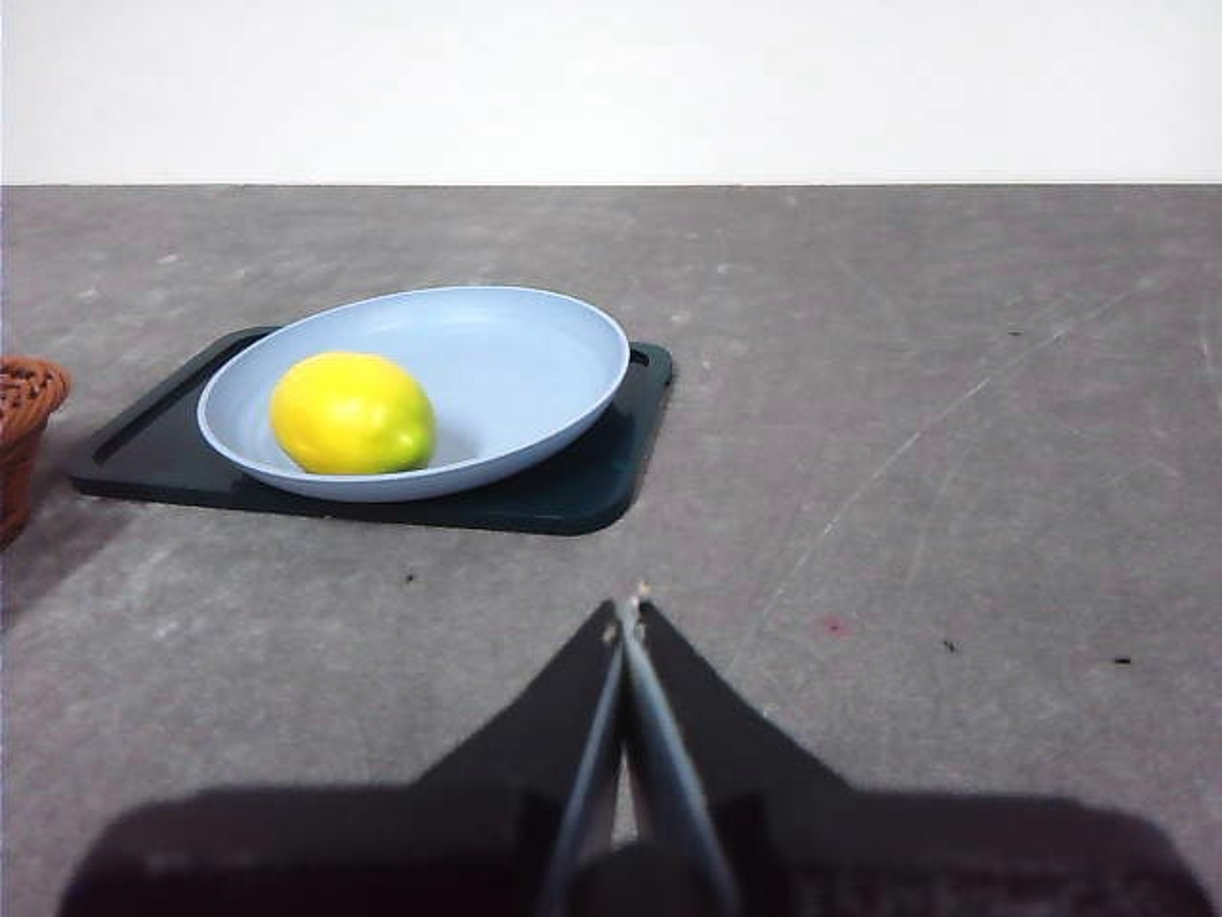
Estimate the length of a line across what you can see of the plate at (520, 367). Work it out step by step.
Actual span ≈ 19.0 cm
Opposite edges: (200, 425), (627, 364)
Span in the image = √((627 - 200)² + (425 - 364)²) = 431 px
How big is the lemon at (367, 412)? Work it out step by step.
Actual span ≈ 6.5 cm
Opposite edges: (270, 412), (432, 412)
Span in the image = 432 - 270 = 162 px
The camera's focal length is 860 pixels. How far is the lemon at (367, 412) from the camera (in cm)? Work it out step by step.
Depth = focal length × actual span / span in the image = 860 × 6.5 / 162 = 34.5 cm
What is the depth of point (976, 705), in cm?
26.8
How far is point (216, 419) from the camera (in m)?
0.390
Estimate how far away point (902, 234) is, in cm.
62.9
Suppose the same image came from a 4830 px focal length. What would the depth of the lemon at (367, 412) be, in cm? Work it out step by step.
Depth = focal length × actual span / span in the image = 4830 × 6.5 / 162 = 193.8 cm
